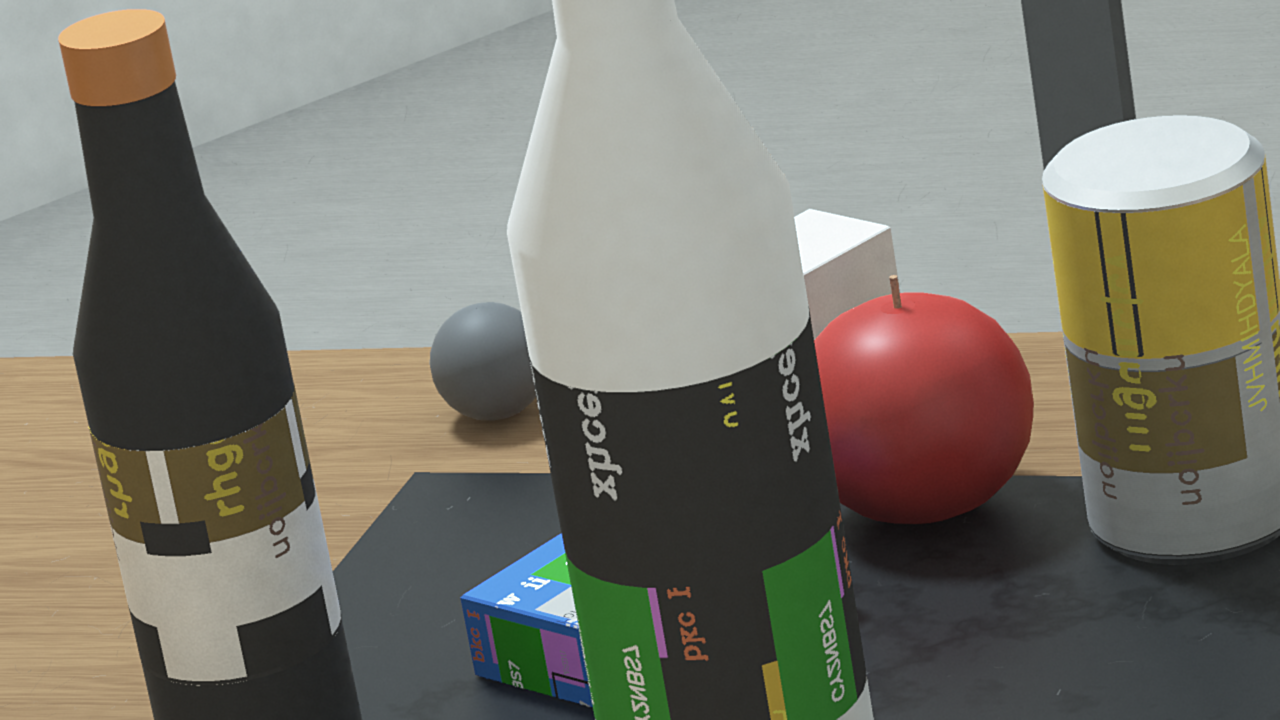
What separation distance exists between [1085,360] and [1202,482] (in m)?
0.050

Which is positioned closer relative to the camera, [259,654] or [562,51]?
[562,51]

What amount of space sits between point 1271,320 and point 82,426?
18.02 inches

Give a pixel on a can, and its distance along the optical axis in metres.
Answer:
(1171, 334), 1.451 metres

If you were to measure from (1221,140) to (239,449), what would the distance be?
1.004 feet

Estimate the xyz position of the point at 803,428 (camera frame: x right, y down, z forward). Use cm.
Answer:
(4.3, 1.8, 131.6)

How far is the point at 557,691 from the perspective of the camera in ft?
4.820

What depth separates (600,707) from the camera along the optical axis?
4.444 feet

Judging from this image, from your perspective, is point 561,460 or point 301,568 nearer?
point 561,460

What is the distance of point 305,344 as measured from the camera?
401.9cm

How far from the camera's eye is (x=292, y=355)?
174.7 centimetres

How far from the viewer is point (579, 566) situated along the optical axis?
133.4 centimetres

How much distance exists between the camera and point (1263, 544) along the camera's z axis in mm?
1488

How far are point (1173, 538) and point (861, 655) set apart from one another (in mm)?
158

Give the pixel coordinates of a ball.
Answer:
(483, 362)

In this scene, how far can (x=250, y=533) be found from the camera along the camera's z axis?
1.409 meters

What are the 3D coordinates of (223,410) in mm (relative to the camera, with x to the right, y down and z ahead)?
(-117, 14, 1393)

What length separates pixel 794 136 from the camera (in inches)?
168.23

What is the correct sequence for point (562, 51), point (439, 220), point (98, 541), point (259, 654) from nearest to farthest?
1. point (562, 51)
2. point (259, 654)
3. point (98, 541)
4. point (439, 220)
